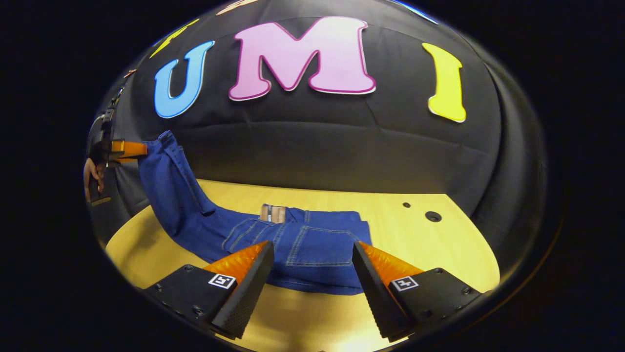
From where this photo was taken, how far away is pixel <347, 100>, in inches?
~13.2 inches
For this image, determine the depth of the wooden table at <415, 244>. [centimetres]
~27.6 centimetres
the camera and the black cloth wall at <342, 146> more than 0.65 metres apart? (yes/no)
no
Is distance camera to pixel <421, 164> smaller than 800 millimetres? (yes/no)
yes
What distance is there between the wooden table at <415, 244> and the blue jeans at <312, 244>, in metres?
~0.239 metres
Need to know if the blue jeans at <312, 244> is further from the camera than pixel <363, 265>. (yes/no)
yes
